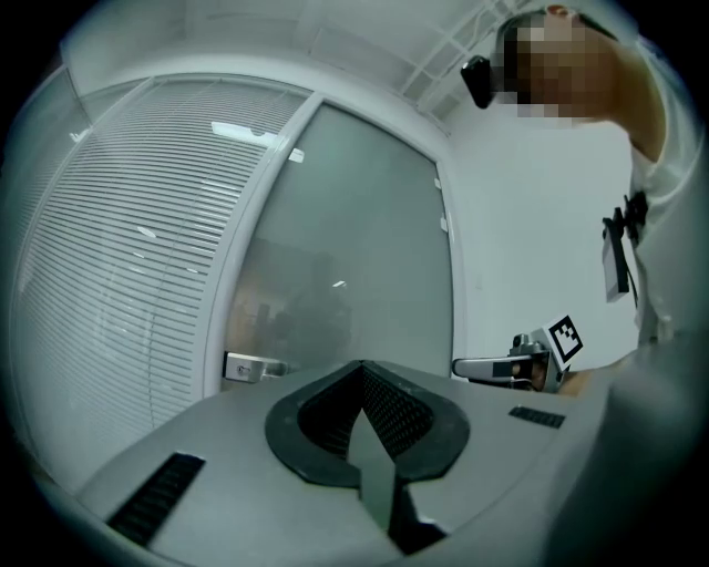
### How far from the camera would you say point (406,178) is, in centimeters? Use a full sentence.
The estimated depth of point (406,178) from the camera is 77 cm.

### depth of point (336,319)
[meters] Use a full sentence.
The camera sees point (336,319) at a depth of 0.48 m.

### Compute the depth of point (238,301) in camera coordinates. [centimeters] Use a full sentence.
In camera coordinates, point (238,301) has a depth of 38 cm.

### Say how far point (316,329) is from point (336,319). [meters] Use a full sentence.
The 3D distance between point (316,329) and point (336,319) comes to 0.07 m.

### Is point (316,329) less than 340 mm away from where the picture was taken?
no

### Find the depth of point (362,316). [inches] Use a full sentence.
The depth of point (362,316) is 21 in.

